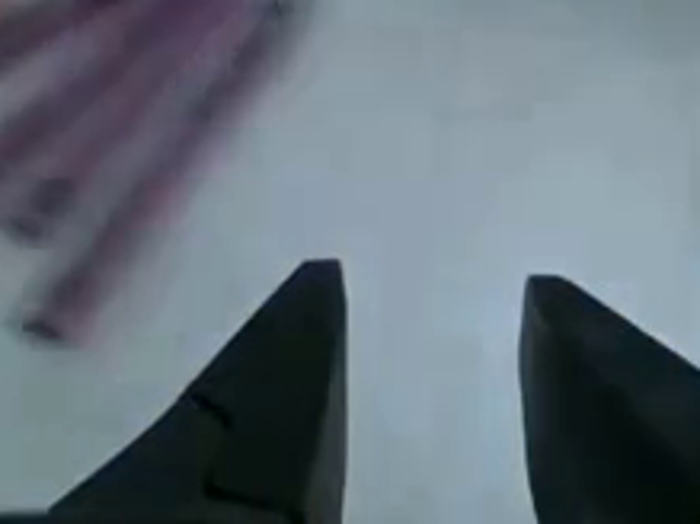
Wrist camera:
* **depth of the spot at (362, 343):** 249mm
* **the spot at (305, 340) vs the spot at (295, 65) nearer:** the spot at (305, 340)
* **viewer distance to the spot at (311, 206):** 258mm
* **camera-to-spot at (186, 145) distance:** 259mm
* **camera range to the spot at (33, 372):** 239mm
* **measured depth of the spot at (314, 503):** 75mm
